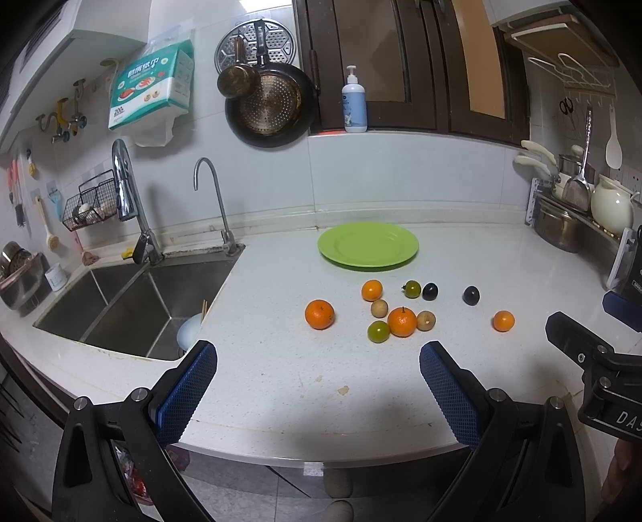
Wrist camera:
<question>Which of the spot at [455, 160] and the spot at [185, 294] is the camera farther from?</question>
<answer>spot at [185, 294]</answer>
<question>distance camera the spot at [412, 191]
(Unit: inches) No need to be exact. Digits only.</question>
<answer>24</answer>
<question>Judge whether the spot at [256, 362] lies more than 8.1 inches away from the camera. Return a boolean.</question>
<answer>true</answer>
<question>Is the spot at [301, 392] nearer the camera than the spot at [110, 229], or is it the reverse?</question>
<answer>spot at [301, 392]</answer>
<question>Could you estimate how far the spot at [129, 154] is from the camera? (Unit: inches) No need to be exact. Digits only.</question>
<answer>21</answer>
